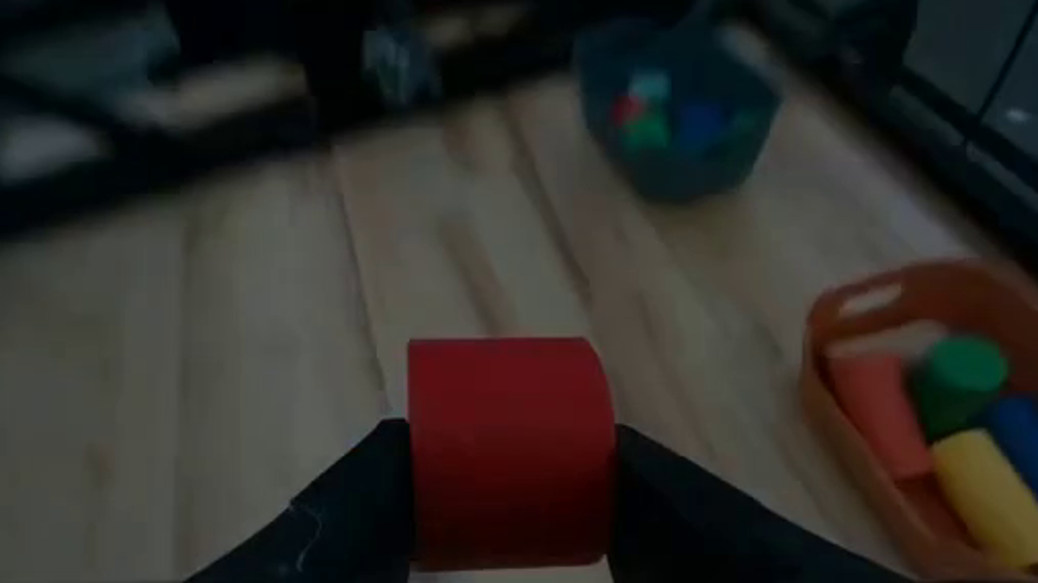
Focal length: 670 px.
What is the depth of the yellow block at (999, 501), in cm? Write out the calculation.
Real span ≈ 3.0 cm
Edges: (966, 526), (1024, 484)
Apparent span = √((1024 − 966)² + (526 − 484)²) = 72 px
Depth = focal length × real span / apparent span = 670 × 3.0 / 72 = 27.9 cm
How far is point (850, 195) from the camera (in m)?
0.45
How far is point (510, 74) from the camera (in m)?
0.59
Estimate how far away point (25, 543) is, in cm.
40.1
